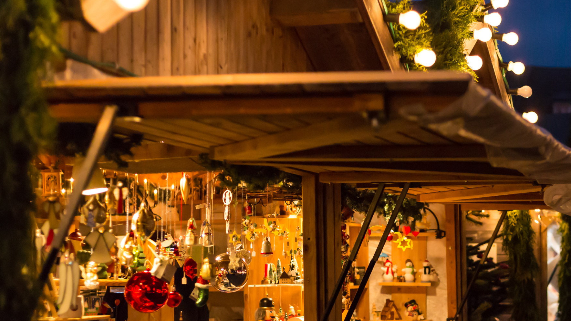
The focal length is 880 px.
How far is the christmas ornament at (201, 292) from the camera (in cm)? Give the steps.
Edges: (200, 275), (200, 307)
True size ≈ 18.3 cm
Apparent size = 307 − 275 = 32 px
Depth = focal length × true size ÷ apparent size = 880 × 18.3 ÷ 32 = 503.2 cm
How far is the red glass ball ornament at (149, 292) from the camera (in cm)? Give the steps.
Edges: (124, 292), (168, 292)
True size ≈ 23.0 cm
Apparent size = 168 − 124 = 44 px
Depth = focal length × true size ÷ apparent size = 880 × 23.0 ÷ 44 = 460.0 cm
